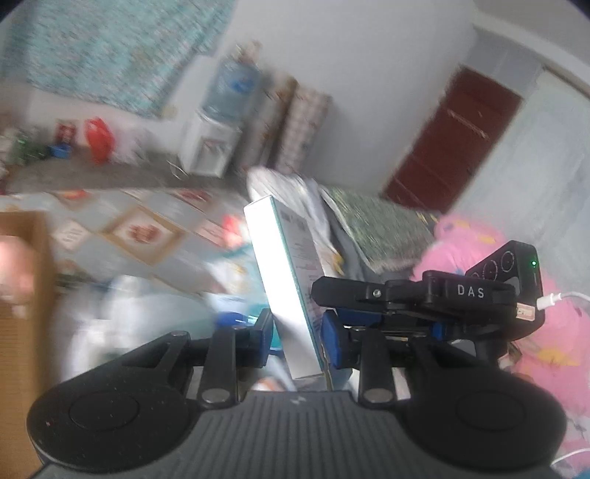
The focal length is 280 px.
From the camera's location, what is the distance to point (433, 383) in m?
0.06

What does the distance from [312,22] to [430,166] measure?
181.1 cm

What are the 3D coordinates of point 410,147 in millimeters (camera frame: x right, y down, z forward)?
(1190, -1153, 2638)

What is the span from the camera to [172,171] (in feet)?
5.04

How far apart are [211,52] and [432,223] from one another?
1565 mm

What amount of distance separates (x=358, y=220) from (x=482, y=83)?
8.575ft

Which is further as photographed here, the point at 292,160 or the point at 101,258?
the point at 292,160

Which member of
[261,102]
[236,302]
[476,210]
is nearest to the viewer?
[236,302]

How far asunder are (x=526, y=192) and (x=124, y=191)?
8.790 feet

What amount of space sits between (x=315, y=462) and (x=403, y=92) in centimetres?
269.2

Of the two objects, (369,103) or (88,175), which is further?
(369,103)

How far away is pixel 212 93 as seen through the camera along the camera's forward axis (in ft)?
4.45

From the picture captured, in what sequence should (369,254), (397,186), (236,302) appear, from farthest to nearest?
(397,186), (369,254), (236,302)

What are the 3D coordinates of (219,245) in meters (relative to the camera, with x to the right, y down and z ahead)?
(-0.157, -0.019, 0.530)

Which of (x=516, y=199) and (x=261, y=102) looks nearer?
(x=261, y=102)

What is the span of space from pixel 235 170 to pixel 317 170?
77.8 cm

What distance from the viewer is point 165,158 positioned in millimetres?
1602

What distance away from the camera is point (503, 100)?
177.7 cm

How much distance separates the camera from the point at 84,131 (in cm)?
118.6

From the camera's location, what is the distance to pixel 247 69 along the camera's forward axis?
127.8cm

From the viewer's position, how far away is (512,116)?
174.8 cm

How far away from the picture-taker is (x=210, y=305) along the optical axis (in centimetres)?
32.5

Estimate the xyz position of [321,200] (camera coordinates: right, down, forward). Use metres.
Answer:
(0.061, -0.149, 0.752)
